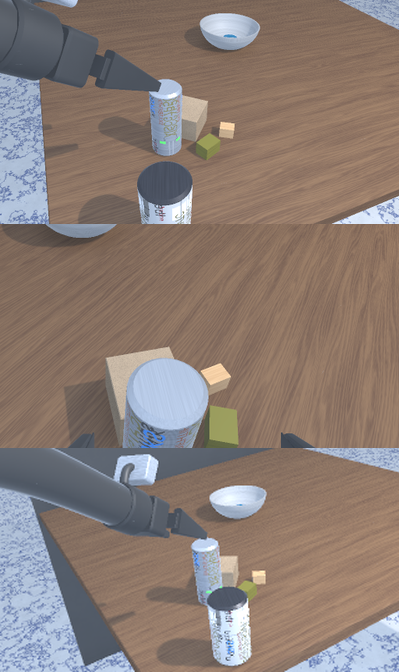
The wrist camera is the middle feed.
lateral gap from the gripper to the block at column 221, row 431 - Right by 44 millimeters.
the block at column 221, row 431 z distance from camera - 307 millimeters.
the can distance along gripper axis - 56 millimeters.
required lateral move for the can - Left.
